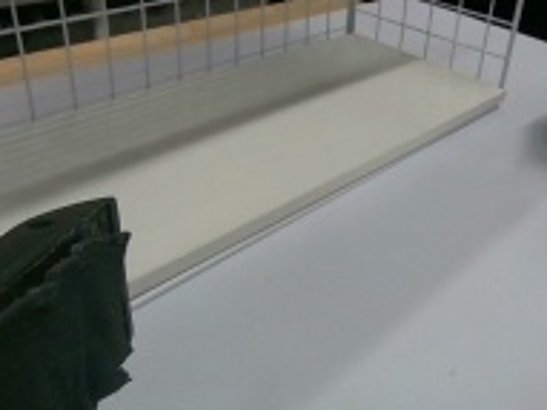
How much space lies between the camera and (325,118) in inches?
15.95

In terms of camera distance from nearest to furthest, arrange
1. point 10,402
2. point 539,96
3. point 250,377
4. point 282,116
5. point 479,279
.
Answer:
point 10,402, point 250,377, point 479,279, point 282,116, point 539,96

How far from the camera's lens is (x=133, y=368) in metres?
0.249

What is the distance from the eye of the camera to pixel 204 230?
302mm

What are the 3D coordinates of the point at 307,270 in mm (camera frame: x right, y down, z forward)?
(17, 31, 298)

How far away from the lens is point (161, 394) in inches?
9.41

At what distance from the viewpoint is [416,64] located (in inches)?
19.43

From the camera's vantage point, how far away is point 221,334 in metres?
0.265

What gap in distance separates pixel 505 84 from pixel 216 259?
0.317 meters

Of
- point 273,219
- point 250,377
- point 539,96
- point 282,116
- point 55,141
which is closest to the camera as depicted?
point 250,377

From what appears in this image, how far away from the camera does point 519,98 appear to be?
0.475m

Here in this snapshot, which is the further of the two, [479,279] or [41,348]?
[479,279]

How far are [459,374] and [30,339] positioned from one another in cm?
20.9

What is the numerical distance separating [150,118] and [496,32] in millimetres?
386

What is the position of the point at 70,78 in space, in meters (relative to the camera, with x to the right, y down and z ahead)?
(-0.131, -0.083, 0.433)

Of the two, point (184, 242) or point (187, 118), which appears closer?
point (184, 242)

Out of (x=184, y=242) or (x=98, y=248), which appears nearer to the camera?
(x=98, y=248)

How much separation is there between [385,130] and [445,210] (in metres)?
0.076

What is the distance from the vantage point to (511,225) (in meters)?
0.332

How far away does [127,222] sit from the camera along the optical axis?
306 millimetres

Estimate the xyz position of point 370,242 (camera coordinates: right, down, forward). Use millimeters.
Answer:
(51, 19, 317)

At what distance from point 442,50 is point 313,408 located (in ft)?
1.313

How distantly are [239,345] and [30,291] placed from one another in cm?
19.3
